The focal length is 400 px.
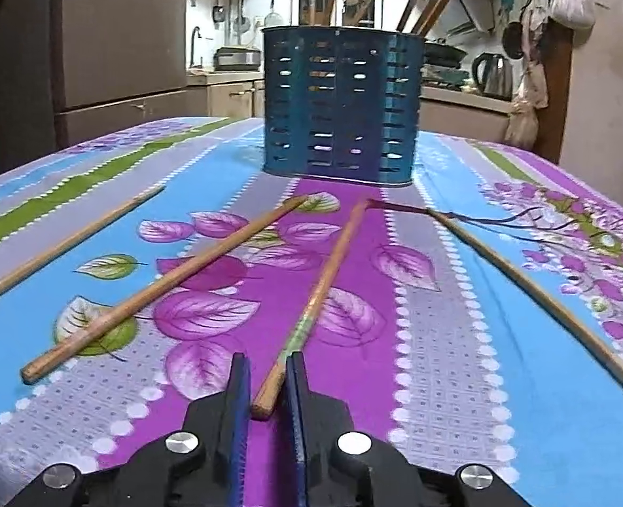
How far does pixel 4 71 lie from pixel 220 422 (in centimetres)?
103.4

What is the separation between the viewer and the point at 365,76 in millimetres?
323

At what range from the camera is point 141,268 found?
0.197 m

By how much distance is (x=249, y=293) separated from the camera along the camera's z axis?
0.183 meters

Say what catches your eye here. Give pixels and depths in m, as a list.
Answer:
- blue slotted utensil holder (339, 109): 0.339 m

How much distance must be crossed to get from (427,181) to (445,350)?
264 millimetres

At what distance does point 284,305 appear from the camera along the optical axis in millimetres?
176

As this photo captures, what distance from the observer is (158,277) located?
0.625 feet

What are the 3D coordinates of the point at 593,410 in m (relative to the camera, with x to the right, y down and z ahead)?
(0.110, 0.058, 0.118)

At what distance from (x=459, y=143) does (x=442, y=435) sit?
24.99 inches

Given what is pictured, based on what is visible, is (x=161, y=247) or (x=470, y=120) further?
(x=470, y=120)

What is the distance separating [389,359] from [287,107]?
0.272 metres

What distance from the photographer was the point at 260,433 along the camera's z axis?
0.360 feet

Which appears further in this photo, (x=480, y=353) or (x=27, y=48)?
(x=27, y=48)

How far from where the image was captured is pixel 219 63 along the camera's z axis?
2855 mm

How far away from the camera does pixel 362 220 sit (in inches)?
10.86

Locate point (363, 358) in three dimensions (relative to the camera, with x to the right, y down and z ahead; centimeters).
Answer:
(2.0, 3.9, 14.7)

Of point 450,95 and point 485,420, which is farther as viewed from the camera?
point 450,95
